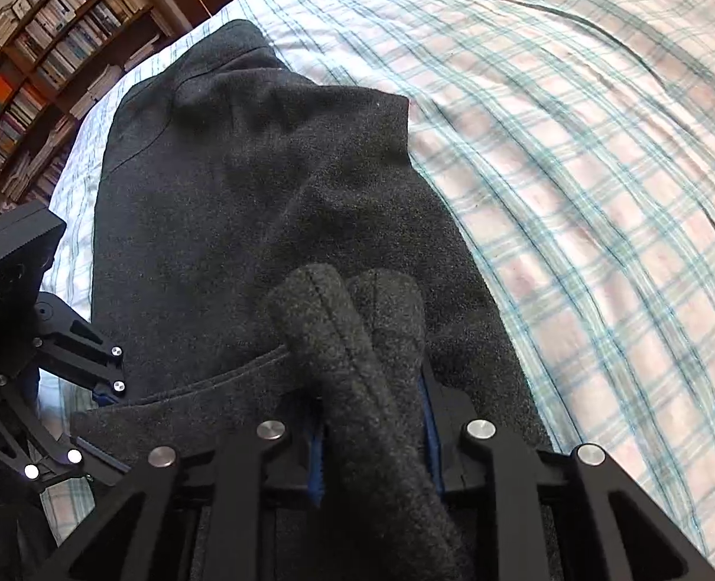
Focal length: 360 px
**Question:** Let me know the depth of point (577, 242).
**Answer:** 6.3 inches.

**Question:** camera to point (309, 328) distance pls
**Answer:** 3.8 inches.

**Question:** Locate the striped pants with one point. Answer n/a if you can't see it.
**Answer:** n/a

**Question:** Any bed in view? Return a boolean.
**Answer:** True

